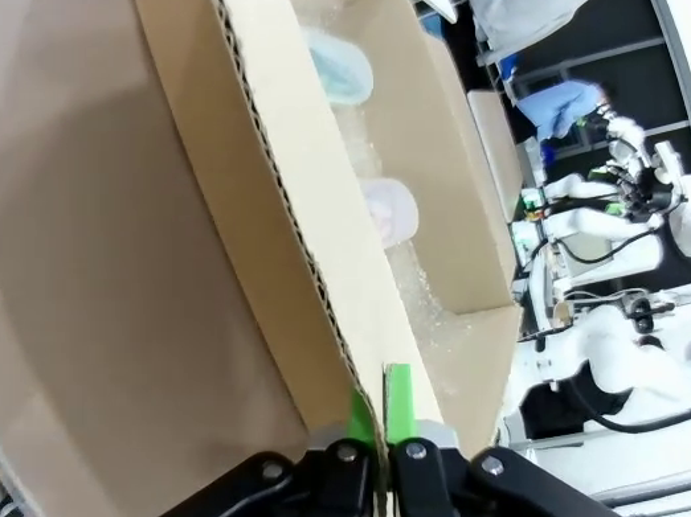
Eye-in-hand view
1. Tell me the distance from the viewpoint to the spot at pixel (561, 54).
Approximately 4.014 m.
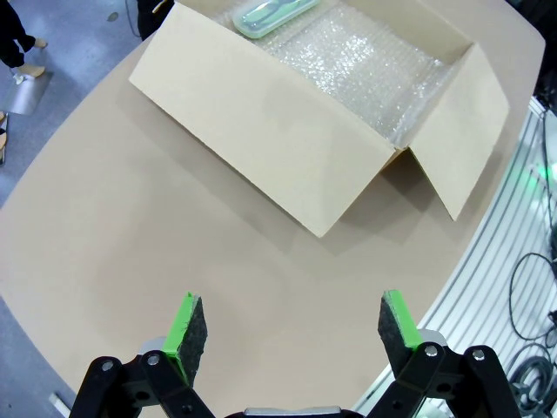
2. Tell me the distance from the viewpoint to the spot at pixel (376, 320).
Approximately 0.377 m.
